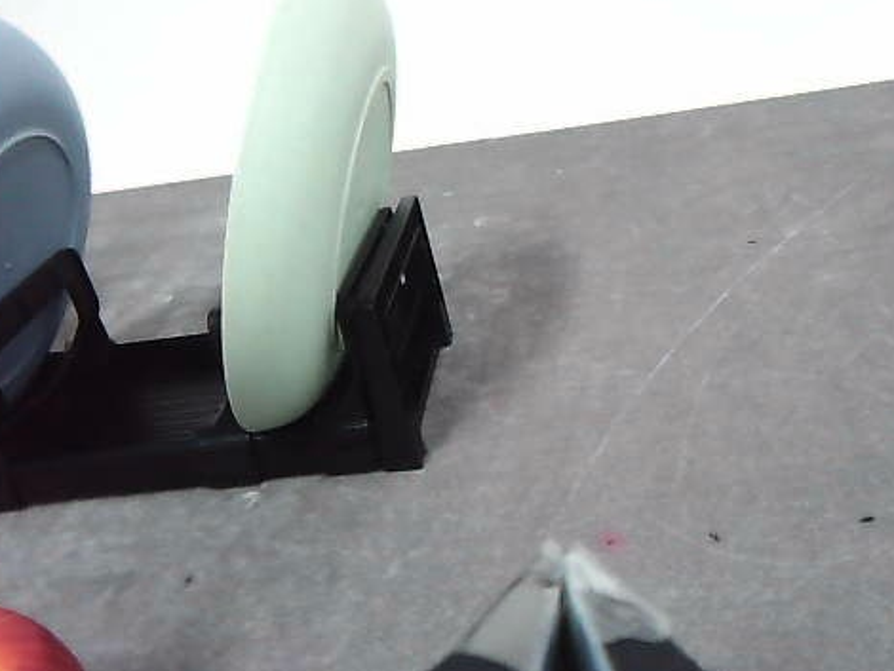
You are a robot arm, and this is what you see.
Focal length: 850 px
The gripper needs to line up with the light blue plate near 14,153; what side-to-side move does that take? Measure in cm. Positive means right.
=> -22.4
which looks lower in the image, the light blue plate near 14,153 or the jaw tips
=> the jaw tips
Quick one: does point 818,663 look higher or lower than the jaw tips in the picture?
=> lower
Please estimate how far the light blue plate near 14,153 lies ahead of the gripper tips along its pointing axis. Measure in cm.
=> 25.0
